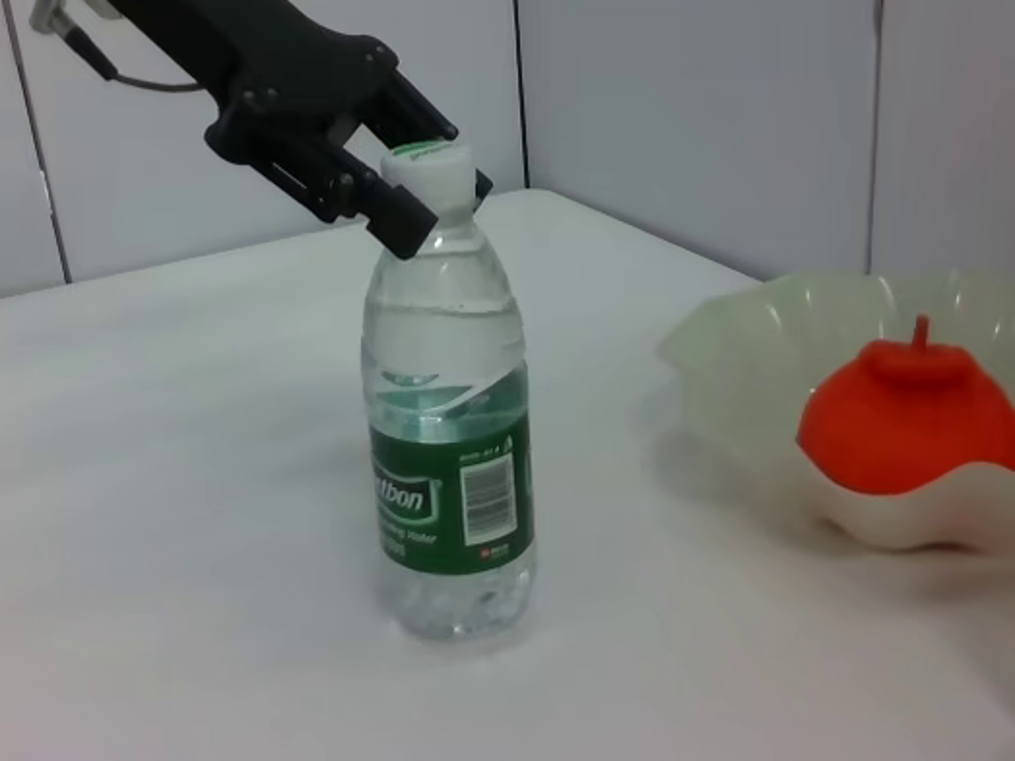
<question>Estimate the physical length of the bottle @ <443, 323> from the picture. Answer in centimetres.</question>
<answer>Approximately 19.2 cm</answer>
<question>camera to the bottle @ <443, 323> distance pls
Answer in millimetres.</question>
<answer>Approximately 412 mm</answer>
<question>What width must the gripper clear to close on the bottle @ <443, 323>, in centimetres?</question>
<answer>Approximately 6.0 cm</answer>
